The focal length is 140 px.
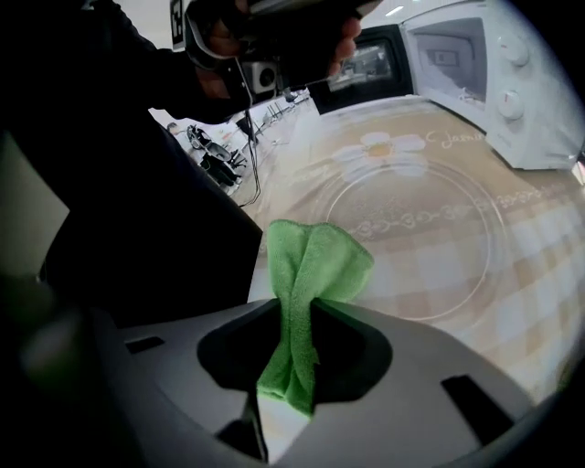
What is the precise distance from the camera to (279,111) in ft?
13.091

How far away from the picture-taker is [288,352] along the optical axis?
0.285 ft

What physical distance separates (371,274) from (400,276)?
28mm

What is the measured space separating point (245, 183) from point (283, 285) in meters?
2.679

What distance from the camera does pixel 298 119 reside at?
1.858 ft

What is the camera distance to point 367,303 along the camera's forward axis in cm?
11.1

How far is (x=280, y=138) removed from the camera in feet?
9.645

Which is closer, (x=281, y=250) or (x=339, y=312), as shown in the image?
(x=339, y=312)

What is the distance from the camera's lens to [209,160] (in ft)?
7.436

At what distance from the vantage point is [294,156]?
33.8cm

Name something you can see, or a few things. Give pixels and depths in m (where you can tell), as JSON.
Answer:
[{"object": "microwave", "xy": [494, 73]}, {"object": "glass turntable plate", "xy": [430, 247]}, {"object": "bench", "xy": [548, 283]}, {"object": "green cloth", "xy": [311, 274], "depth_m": 0.105}]

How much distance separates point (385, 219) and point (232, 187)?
9.395ft

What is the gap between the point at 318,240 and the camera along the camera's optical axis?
0.113m

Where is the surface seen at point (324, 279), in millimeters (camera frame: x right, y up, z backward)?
(23, -37, -105)

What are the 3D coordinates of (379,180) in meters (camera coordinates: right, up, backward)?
(0.121, 0.074, -0.174)

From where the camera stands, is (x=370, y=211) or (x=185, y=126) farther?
(x=185, y=126)

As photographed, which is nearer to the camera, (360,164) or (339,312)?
(339,312)

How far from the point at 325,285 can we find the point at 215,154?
309.5 cm
